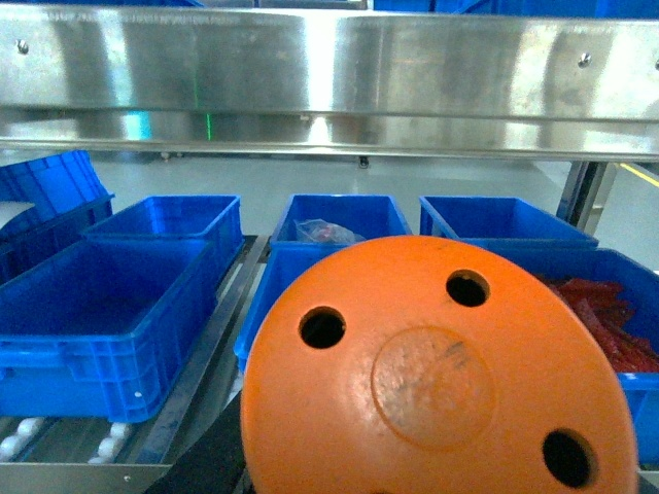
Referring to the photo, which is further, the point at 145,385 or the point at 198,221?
the point at 198,221

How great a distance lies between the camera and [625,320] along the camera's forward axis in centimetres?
85.7

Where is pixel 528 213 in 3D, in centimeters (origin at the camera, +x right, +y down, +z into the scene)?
(60.3, -13.5, 129.9)

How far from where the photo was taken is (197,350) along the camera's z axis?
80.8 centimetres

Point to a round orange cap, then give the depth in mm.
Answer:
[431, 381], 75 mm

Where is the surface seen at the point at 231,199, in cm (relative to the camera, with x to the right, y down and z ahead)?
(-35.3, -19.1, 138.1)

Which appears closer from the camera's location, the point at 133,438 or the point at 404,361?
the point at 404,361

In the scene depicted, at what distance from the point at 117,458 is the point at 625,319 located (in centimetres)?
97.4

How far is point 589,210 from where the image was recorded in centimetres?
121.5

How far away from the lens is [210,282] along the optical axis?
3.178 ft

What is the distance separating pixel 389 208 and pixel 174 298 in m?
0.789

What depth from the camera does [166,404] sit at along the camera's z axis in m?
0.670

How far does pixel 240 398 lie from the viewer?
8.5cm

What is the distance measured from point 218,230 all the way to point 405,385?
109.5cm

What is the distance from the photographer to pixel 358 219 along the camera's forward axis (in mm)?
1405

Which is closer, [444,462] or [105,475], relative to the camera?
[444,462]

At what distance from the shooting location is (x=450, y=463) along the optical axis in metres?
0.068

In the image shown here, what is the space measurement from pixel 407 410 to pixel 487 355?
0.018 m
